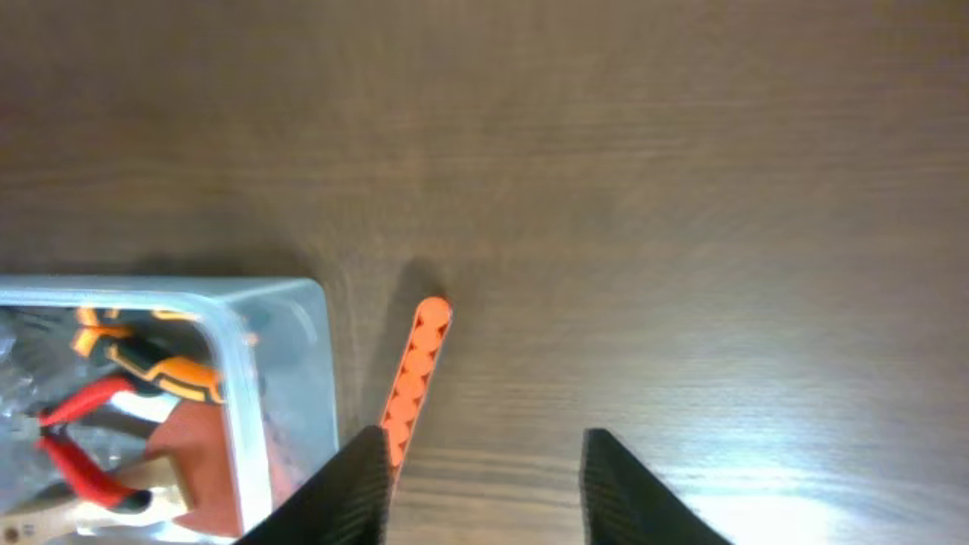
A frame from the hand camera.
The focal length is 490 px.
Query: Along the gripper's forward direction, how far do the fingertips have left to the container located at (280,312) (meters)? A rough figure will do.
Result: 0.15 meters ahead.
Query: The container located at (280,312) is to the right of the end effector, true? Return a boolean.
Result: false
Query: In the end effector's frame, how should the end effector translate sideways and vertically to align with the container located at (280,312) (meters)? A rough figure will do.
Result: It's 0.11 meters left and 0.06 meters down.
